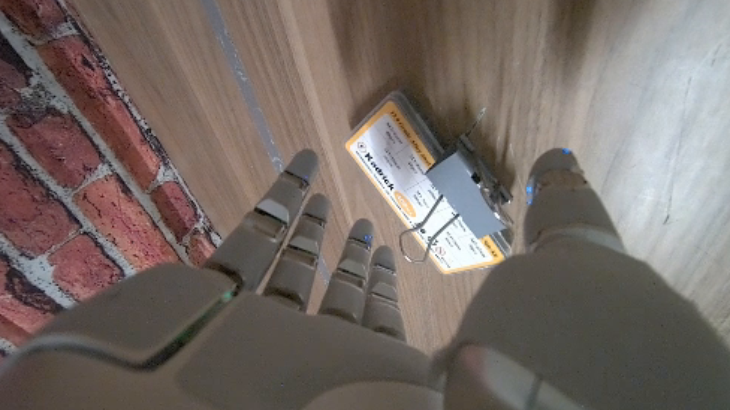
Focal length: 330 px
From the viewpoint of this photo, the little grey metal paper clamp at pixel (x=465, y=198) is 0.20 m away.
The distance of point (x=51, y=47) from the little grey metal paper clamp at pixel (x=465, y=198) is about 0.49 m.
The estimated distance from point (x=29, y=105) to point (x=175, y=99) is 0.15 m.
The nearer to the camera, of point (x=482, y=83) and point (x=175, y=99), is point (x=482, y=83).
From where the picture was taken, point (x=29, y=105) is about 0.37 m away.
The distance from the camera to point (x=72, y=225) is 0.40 m.
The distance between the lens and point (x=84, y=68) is 0.42 m.
